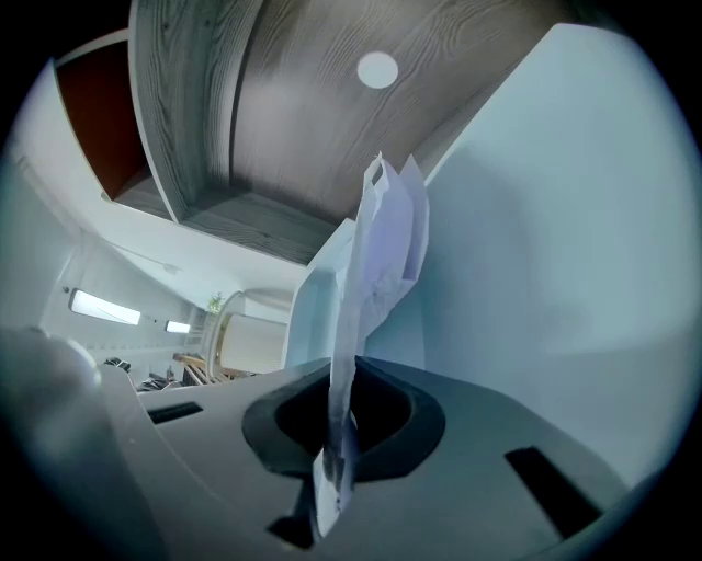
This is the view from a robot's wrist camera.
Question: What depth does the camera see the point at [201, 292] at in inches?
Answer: 55.6

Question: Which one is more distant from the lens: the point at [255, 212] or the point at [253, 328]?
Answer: point at [253, 328]

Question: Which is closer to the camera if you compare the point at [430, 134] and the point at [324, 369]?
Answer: point at [324, 369]

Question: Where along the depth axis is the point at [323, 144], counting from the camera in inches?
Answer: 8.5

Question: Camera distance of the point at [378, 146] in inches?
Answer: 8.4

